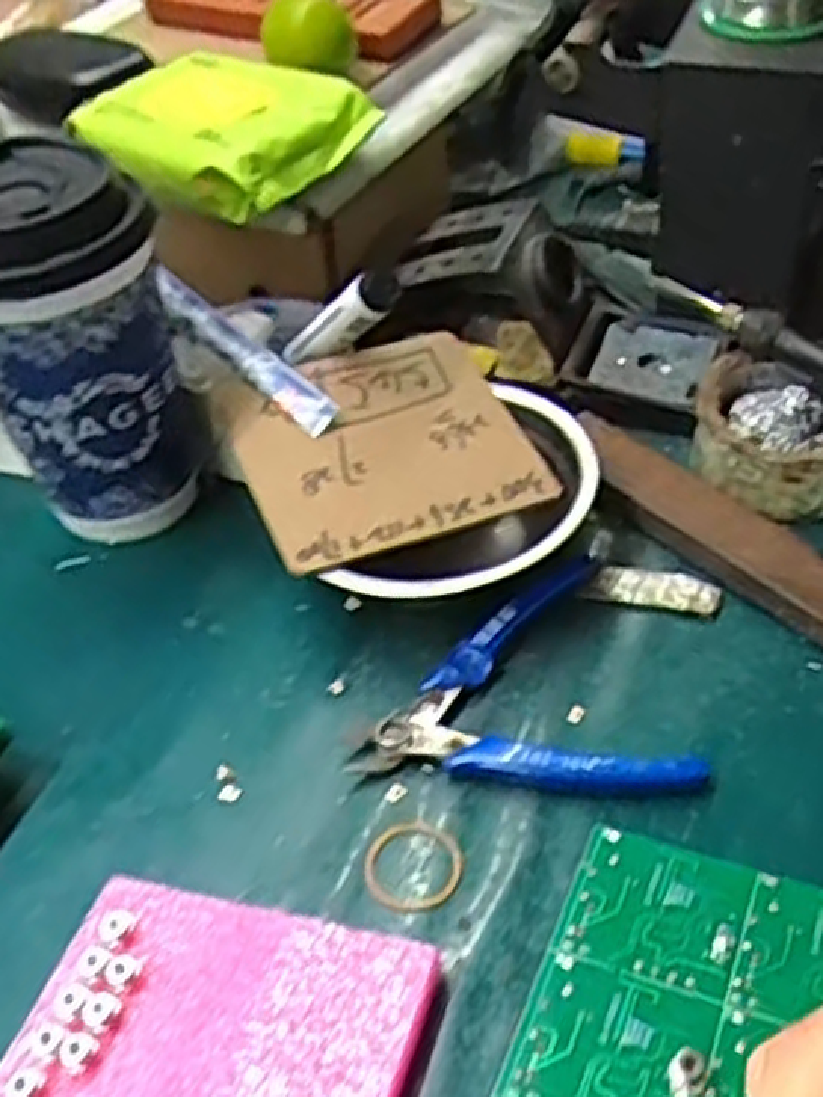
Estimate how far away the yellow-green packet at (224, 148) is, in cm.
49.7
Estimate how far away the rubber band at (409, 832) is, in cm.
35.9
